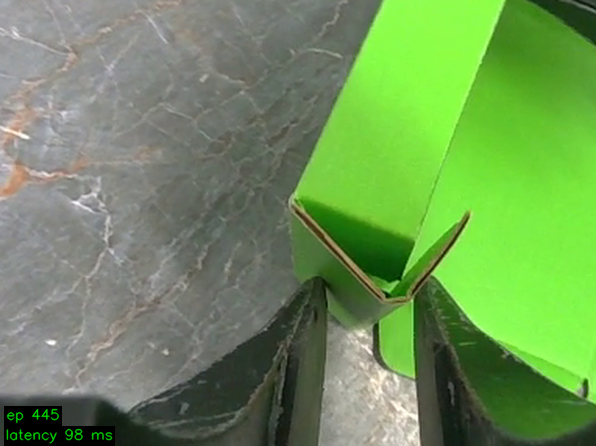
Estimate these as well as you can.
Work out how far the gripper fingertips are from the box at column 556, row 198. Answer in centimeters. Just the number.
9.6

